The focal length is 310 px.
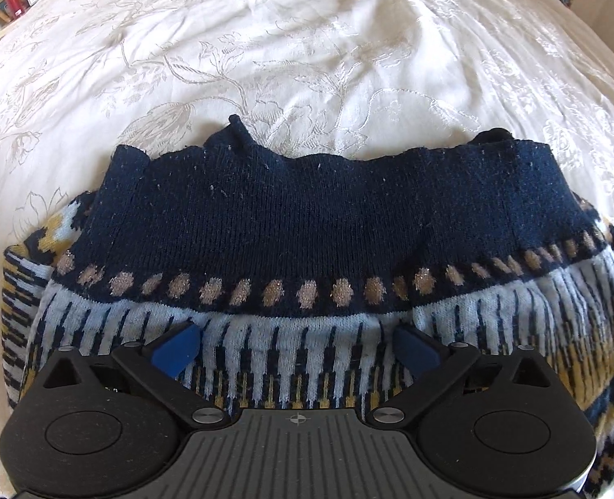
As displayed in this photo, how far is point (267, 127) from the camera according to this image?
15.4cm

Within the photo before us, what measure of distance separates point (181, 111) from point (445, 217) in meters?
0.156

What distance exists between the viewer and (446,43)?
0.679ft

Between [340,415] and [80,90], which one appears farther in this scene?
[80,90]

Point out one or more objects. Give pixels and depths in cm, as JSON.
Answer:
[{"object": "white embroidered bedspread", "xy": [301, 65], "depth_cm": 17.8}, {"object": "folded patterned sweater", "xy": [301, 237], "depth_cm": 12.6}]

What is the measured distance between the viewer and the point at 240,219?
124 millimetres

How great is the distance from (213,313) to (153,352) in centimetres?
3.3

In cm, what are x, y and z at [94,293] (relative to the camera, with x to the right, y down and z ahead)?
(-9.2, 1.9, 10.8)

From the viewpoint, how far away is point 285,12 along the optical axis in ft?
0.717

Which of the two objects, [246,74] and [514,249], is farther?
[246,74]

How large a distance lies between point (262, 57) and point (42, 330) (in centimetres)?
21.2

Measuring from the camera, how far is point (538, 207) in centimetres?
13.4

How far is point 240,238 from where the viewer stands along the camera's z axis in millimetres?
123

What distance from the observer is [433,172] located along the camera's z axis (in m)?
0.138

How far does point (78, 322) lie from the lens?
10.3 centimetres

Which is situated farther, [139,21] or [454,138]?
[139,21]

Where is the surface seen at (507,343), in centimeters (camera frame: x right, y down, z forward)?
(9.2, 4.2, 11.2)

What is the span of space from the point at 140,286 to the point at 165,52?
0.618 ft
